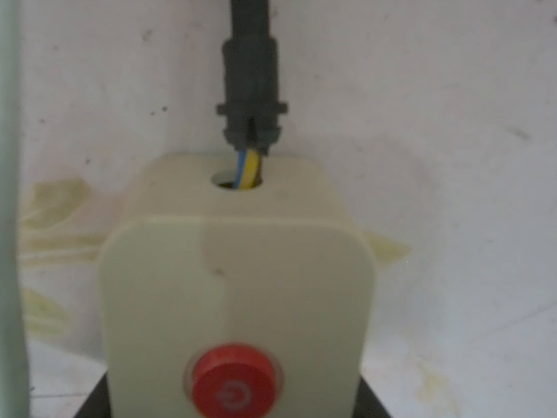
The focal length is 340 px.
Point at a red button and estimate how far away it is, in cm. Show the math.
Pixel: (232, 382)
Edges: (191, 385), (277, 385)
Size in pixels = 277 − 191 = 86 px
Physical size ≈ 1.6 cm
Distance = focal length × physical size / size in pixels = 340 × 1.6 / 86 = 6.3 cm
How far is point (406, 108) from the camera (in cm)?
8.1
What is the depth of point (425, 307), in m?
0.100
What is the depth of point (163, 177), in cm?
7.2
